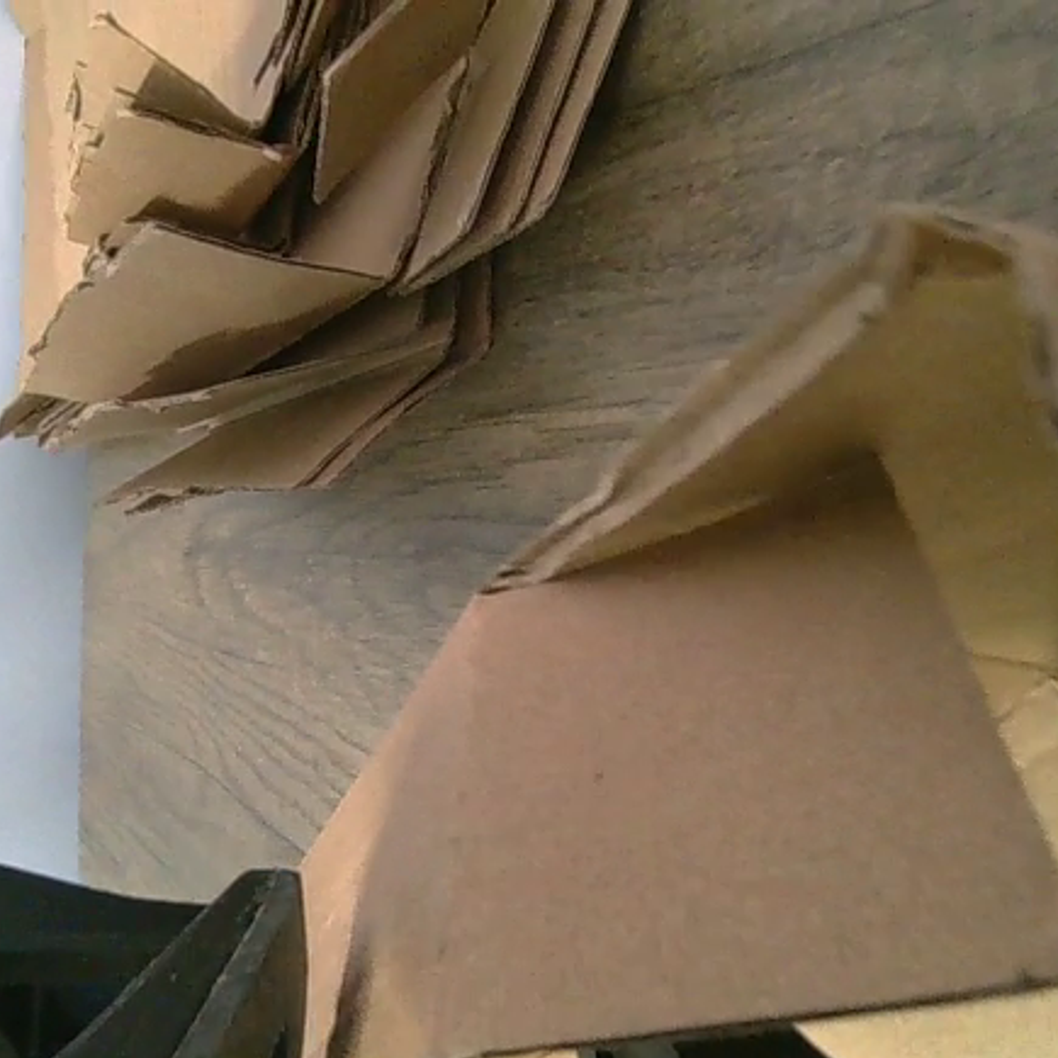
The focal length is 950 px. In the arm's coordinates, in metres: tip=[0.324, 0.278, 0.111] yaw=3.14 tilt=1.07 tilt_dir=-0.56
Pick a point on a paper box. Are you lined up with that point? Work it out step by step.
Paper box: pixel (820, 730)
Going straight down, the gripper lands at: (969, 821)
Error right in the image ≈ 0.041 m, ignoring height (the point only appears left of the landing spot because of the viewpoint)
Error up in the image ≈ 0.023 m
Image right, in the arm's axes = (cos(yaw), sin(yaw)) = (cos(3.14), sin(3.14)) = (-1.000, 0.002)
Image up, in the arm's axes = (-sin(yaw), cos(yaw)) = (-0.002, -1.000)
Move = error right * image right + error up * image up = 0.041 * (-1.000, 0.002) + 0.023 * (-0.002, -1.000) = (-0.041, -0.023) m
Goal = tip + move = (0.324, 0.278) + (-0.041, -0.023) = (0.283, 0.255) m
Length of the move = sqrt((-0.041)^2 + (-0.023)^2) = 0.047 m
Lined up (within 0.02 m)? 0.047 >= 0.02, so no
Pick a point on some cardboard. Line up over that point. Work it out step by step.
Cardboard: pixel (419, 37)
Going straight down, the gripper lands at: (969, 821)
Error right in the image ≈ -0.089 m
Error up in the image ≈ 0.160 m
Image right, in the arm's axes = (cos(yaw), sin(yaw)) = (cos(3.14), sin(3.14)) = (-1.000, 0.002)
Image up, in the arm's axes = (-sin(yaw), cos(yaw)) = (-0.002, -1.000)
Move = error right * image right + error up * image up = -0.089 * (-1.000, 0.002) + 0.160 * (-0.002, -1.000) = (0.089, -0.160) m
Goal = tip + move = (0.324, 0.278) + (0.089, -0.160) = (0.413, 0.118) m
Length of the move = sqrt(0.089^2 + (-0.160)^2) = 0.183 m
Lined up to begin with (within 0.02 m)? 0.183 >= 0.02, so no
